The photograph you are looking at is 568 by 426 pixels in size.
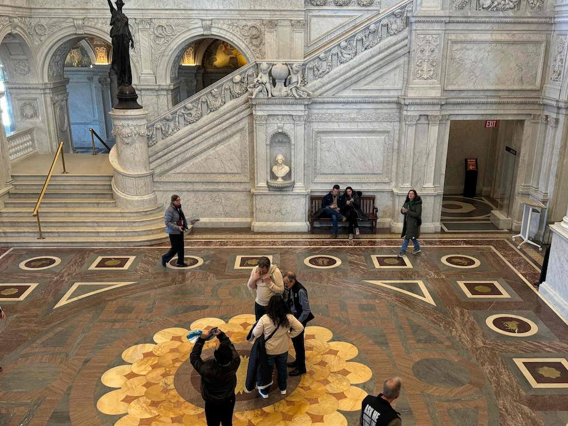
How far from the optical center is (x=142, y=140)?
14032mm

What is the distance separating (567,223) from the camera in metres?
10.2

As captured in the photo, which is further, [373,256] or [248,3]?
[248,3]

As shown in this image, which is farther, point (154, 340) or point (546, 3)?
point (546, 3)

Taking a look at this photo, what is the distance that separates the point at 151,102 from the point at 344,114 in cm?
643

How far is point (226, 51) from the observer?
74.8 feet

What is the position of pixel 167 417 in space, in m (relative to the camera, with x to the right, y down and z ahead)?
(-1.46, 2.57, 7.13)

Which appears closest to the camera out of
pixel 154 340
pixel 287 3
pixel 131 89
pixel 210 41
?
pixel 154 340

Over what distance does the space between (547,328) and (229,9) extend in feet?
39.3

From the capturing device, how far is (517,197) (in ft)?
47.4

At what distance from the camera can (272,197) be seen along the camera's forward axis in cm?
1418

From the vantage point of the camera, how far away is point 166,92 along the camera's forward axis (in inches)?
680

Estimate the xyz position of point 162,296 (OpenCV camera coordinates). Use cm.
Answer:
(-222, 154, 1049)

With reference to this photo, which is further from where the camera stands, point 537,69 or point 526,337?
point 537,69

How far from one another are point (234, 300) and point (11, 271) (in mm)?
4917

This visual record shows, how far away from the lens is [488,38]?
43.8 ft

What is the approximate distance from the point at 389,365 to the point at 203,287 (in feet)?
13.5

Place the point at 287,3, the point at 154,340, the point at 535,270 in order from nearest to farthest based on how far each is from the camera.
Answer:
the point at 154,340 < the point at 535,270 < the point at 287,3

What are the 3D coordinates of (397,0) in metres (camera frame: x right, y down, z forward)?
(3.22, -6.01, 16.63)

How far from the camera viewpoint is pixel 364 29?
13.5 metres

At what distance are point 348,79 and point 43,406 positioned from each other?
378 inches

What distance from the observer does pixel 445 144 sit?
45.7ft

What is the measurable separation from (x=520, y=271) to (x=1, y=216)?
11939 mm
